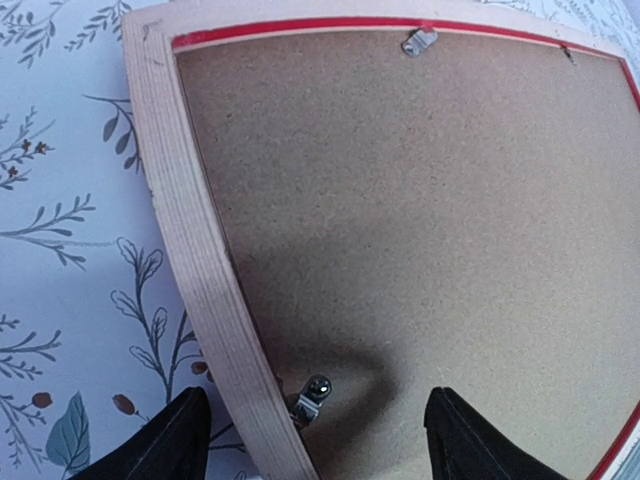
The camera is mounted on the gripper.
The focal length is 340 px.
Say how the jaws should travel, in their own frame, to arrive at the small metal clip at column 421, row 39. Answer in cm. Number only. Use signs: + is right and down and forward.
(4.5, -10.9, 8.9)
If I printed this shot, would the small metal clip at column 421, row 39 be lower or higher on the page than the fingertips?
higher
